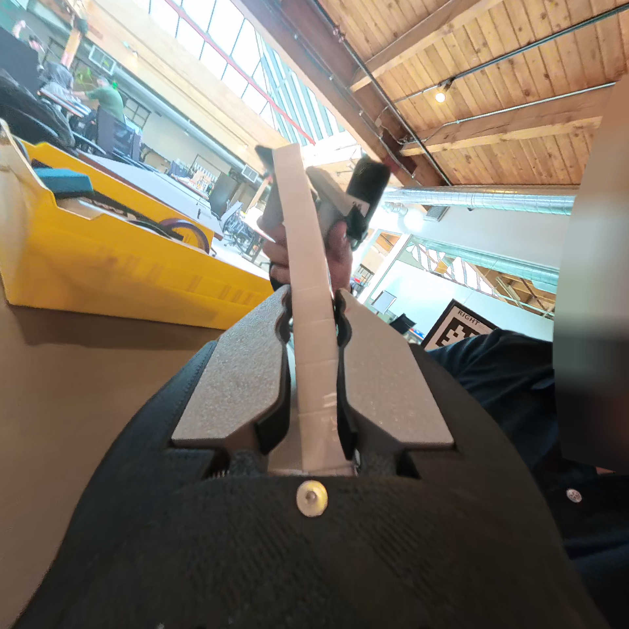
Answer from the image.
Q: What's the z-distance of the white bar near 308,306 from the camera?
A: 12.6 cm
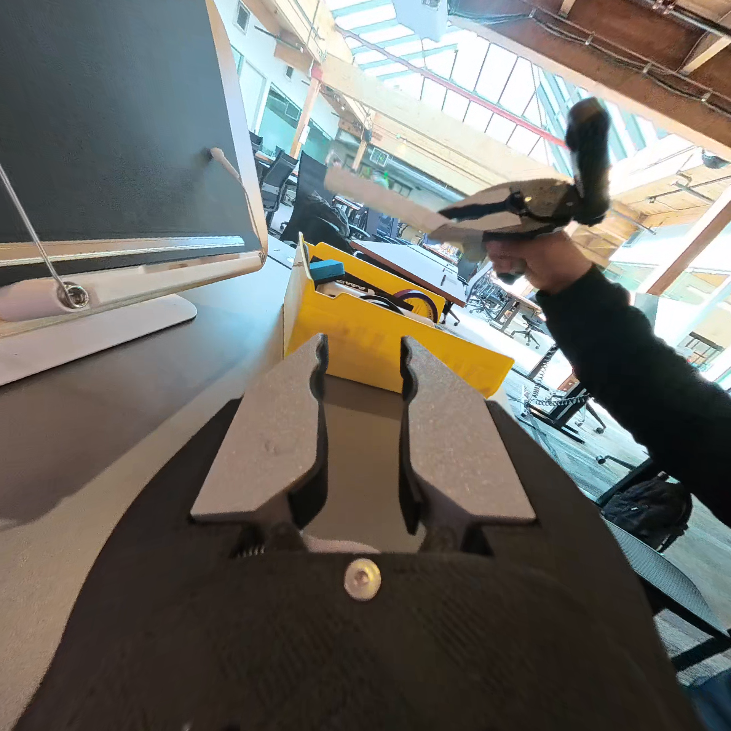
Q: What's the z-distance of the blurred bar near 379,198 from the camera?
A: 34.3 cm
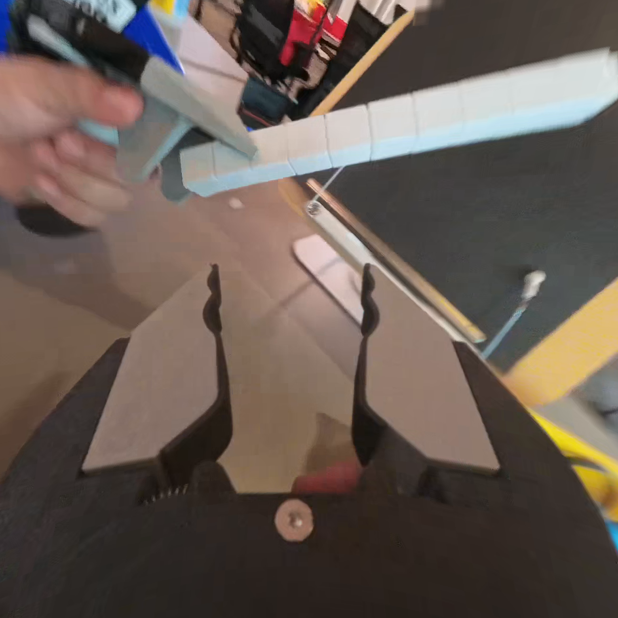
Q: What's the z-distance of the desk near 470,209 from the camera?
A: 29.6 cm
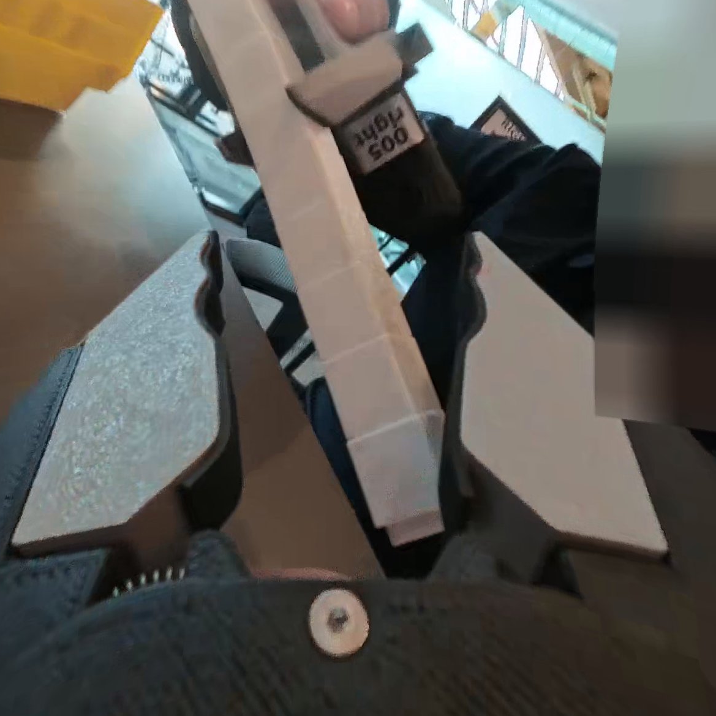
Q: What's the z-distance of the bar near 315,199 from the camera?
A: 12.6 cm
